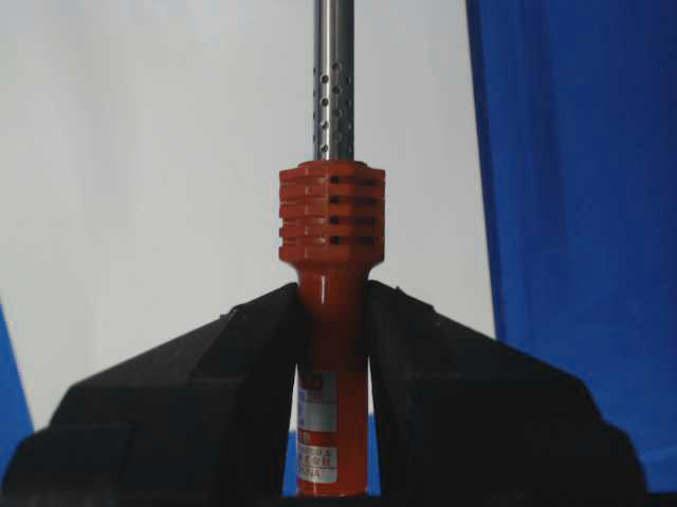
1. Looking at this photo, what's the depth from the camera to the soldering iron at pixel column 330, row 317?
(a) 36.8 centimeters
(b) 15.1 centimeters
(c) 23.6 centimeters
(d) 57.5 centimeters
(b) 15.1 centimeters
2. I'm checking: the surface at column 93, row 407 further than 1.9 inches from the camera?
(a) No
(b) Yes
(b) Yes
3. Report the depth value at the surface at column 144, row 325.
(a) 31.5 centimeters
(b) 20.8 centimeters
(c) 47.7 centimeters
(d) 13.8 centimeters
(a) 31.5 centimeters
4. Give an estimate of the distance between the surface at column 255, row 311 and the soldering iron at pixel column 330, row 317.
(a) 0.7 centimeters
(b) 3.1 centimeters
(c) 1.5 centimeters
(b) 3.1 centimeters
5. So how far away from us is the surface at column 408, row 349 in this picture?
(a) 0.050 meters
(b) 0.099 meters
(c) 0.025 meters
(b) 0.099 meters
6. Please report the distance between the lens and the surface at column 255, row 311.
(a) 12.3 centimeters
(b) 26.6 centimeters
(a) 12.3 centimeters
